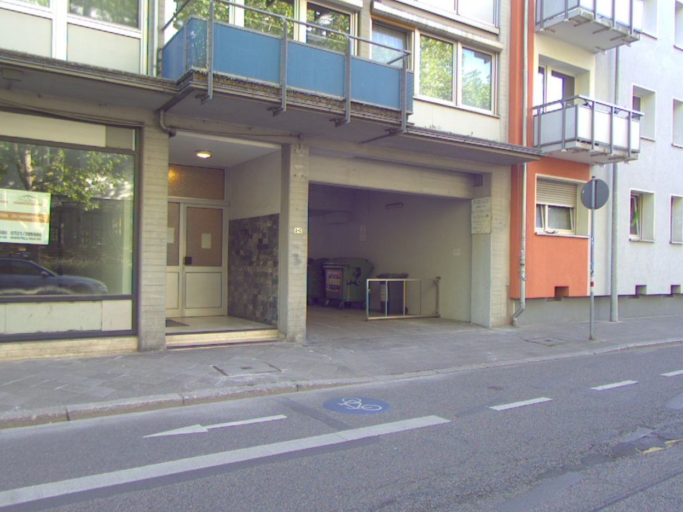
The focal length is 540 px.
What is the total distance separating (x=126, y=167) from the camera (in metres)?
8.36

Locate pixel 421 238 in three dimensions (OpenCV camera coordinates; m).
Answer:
(2.04, -0.44, 14.36)

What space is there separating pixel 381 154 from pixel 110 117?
5.24 metres

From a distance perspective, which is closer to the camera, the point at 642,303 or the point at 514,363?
the point at 514,363

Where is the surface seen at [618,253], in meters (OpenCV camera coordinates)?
(7.35, -0.06, 15.32)

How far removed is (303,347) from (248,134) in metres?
3.52

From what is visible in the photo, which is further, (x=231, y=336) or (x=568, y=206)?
(x=568, y=206)

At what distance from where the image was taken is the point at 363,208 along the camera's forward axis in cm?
1631

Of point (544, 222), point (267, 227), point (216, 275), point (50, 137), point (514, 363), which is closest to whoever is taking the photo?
point (50, 137)

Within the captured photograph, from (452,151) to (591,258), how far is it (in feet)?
18.3

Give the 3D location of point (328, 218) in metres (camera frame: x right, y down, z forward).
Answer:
(-0.45, -1.16, 17.29)

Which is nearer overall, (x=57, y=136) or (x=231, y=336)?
(x=57, y=136)

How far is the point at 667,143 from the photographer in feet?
55.1

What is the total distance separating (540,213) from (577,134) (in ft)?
7.44

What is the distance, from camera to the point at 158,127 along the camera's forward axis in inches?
315

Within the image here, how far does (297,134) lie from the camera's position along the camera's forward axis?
31.2 ft

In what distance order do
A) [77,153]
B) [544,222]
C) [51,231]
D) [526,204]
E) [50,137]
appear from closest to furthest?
1. [50,137]
2. [77,153]
3. [526,204]
4. [544,222]
5. [51,231]

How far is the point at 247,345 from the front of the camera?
846 centimetres

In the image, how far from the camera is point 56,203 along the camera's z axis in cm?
1553

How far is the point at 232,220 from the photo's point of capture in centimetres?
1106

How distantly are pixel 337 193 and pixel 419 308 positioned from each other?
427 cm

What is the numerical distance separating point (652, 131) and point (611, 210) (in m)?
3.33

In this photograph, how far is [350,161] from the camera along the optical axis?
35.7 ft
